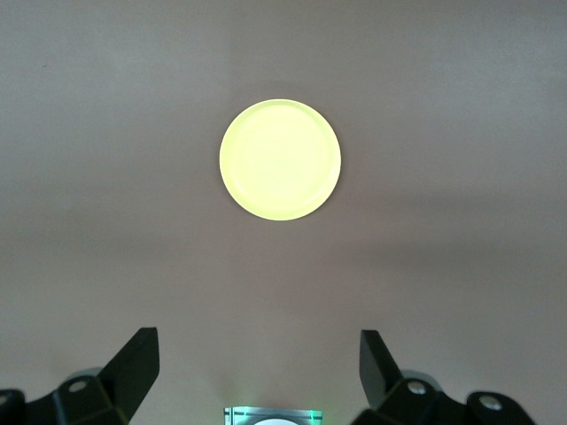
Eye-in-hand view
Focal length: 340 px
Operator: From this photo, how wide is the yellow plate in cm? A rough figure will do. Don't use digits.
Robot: Eighteen centimetres.
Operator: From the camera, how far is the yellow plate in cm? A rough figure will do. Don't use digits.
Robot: Fifty-three centimetres.
